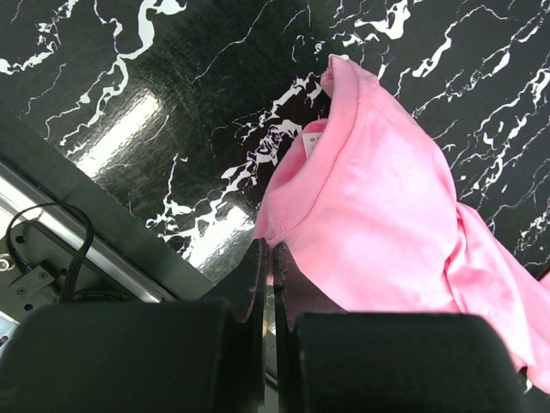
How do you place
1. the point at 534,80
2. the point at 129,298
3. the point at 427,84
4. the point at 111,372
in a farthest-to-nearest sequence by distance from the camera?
1. the point at 534,80
2. the point at 427,84
3. the point at 129,298
4. the point at 111,372

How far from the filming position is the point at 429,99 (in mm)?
329

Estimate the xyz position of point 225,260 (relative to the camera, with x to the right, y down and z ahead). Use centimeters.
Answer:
(-4.7, 4.7, 30.9)

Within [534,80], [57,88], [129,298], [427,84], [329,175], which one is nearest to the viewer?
[329,175]

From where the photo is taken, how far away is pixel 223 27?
271mm

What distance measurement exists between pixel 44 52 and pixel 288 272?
26.0 centimetres

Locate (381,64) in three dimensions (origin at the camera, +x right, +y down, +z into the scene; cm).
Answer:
(9.7, -13.4, 31.0)

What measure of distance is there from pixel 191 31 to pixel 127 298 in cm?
22.8

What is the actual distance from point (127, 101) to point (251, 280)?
0.225 metres

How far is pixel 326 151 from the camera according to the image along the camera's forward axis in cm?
18.3

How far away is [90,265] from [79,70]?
15.4 cm

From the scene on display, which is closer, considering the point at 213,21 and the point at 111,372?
the point at 111,372

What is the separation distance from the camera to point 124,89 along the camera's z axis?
0.859 ft

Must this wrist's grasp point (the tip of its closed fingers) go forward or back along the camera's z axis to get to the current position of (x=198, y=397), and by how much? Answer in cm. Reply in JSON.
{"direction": "back", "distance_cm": 11.7}

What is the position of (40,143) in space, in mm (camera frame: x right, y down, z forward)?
(-181, -51, 255)

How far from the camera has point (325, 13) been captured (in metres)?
0.288

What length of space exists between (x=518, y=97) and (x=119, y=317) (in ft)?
1.449

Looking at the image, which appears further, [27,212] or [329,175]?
[27,212]

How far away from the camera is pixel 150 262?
297 millimetres

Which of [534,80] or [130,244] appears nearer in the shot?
[130,244]

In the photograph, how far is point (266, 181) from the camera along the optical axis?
0.304 m

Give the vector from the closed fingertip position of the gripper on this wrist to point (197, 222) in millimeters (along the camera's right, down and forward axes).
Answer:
(-68, -8, 147)

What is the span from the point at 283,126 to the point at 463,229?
0.647 ft

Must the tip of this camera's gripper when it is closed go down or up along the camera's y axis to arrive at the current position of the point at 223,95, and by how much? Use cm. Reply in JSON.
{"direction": "up", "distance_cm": 11.5}

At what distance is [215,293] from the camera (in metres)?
0.091

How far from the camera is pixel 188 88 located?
273mm

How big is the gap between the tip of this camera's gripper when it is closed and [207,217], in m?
0.160
